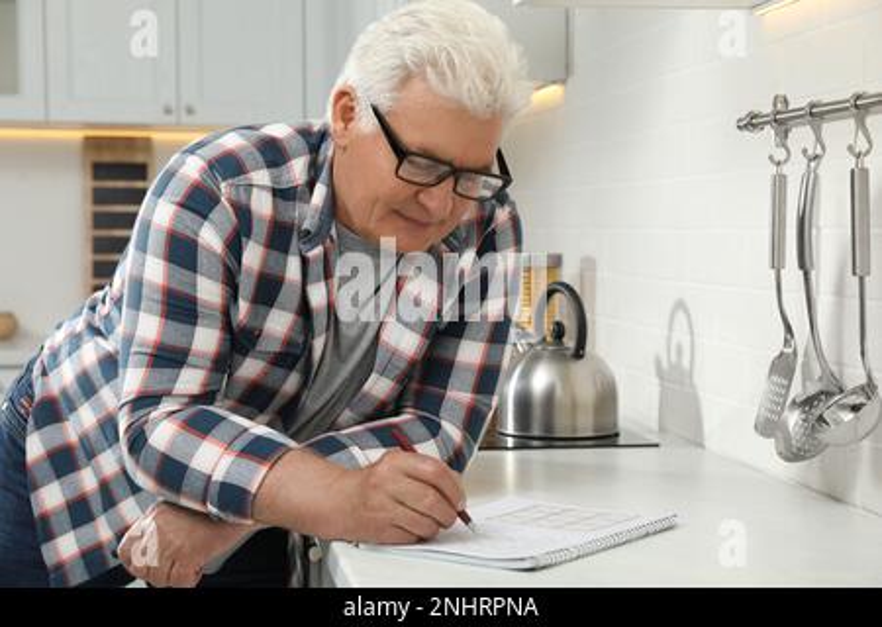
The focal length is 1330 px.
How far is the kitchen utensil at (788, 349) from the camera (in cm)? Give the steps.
Edge pixels: (788, 132), (772, 438)
True size ≈ 37.3 cm
Size in pixels = √((788 − 772)² + (438 − 132)²) = 306 px
Depth = focal length × true size / size in pixels = 1330 × 37.3 / 306 = 162.1 cm
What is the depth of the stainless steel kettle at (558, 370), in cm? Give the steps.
Edge pixels: (557, 280), (557, 441)
True size ≈ 24.9 cm
Size in pixels = 441 − 280 = 161 px
Depth = focal length × true size / size in pixels = 1330 × 24.9 / 161 = 205.7 cm
